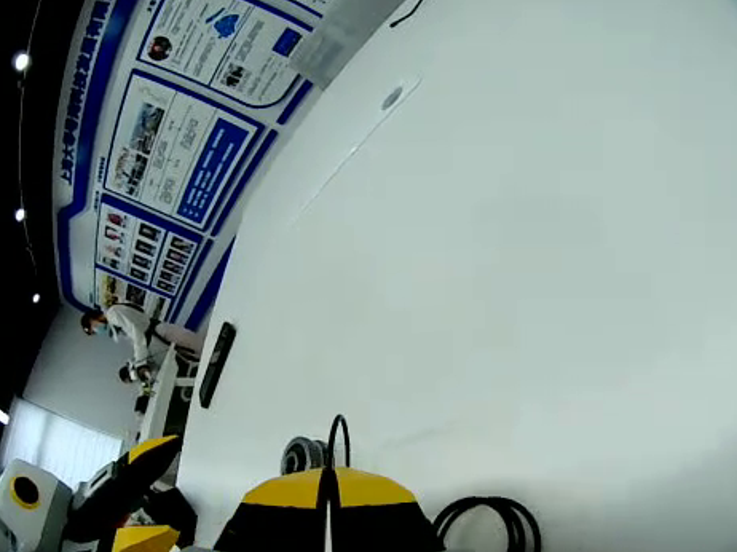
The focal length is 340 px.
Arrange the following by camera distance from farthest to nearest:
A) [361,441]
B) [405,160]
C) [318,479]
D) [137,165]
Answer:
[137,165] > [405,160] > [361,441] > [318,479]

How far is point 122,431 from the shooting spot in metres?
2.871

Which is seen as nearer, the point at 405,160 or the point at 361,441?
the point at 361,441

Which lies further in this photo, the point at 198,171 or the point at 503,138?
the point at 198,171

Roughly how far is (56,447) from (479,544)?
4.515 m

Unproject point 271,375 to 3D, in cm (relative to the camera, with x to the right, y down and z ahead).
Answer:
(-10.1, 10.5, 33.6)

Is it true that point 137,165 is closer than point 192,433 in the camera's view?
No

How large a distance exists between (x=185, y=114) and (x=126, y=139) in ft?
1.817

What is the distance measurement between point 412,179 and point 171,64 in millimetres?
2248

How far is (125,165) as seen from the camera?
6.754ft

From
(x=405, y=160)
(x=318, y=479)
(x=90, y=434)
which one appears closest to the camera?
(x=318, y=479)

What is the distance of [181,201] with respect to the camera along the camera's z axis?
2.421m

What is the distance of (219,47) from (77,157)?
5.092 ft

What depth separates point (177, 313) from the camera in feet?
11.355

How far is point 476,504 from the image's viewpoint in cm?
10.9

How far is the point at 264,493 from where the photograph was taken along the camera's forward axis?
74 millimetres

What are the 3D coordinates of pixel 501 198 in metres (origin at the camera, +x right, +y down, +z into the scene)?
(0.077, -0.045, 0.180)

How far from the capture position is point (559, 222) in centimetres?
14.2

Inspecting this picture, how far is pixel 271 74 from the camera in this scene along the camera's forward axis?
179.8cm

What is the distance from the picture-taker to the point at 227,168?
227.5cm

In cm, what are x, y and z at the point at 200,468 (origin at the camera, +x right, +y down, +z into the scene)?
(-26.4, 30.5, 42.6)

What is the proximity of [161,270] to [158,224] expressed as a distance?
62.2 cm

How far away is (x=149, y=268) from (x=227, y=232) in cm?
104.6
